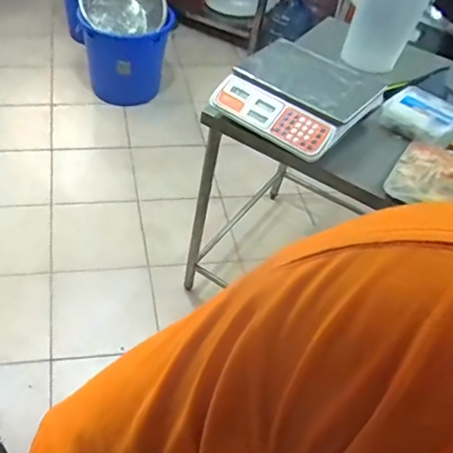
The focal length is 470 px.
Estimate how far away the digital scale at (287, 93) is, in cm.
120.7
